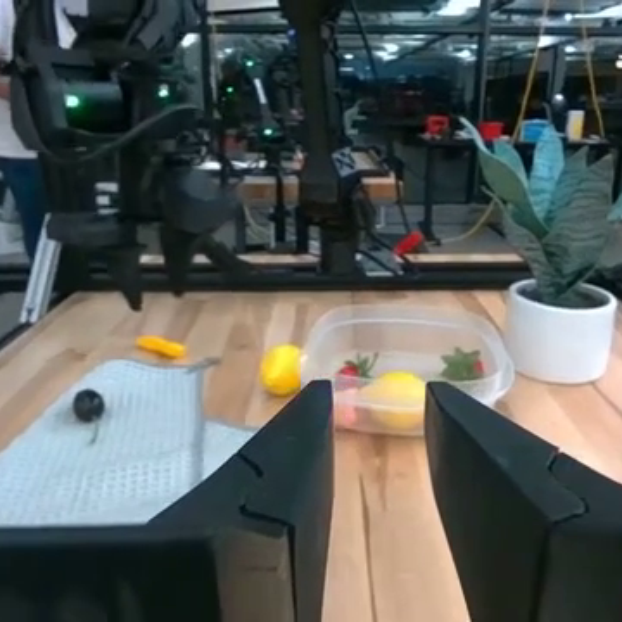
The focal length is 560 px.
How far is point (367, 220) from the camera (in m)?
0.740
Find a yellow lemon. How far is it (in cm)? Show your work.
Location: (279, 374)
Edges: (278, 394), (281, 346)
Size in the image = sqrt((281 - 278)**2 + (394 - 346)**2) = 48 px
Real size ~ 4.1 cm
Distance from the camera = focal length * real size / size in the image = 560 * 4.1 / 48 = 47.8 cm
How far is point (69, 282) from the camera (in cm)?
73.9
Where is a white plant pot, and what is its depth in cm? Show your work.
Location: (558, 337)
Edges: (506, 328), (613, 338)
Size in the image = sqrt((613 - 506)**2 + (338 - 328)**2) = 107 px
Real size ~ 9.3 cm
Distance from the camera = focal length * real size / size in the image = 560 * 9.3 / 107 = 48.7 cm
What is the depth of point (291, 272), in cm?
76.9
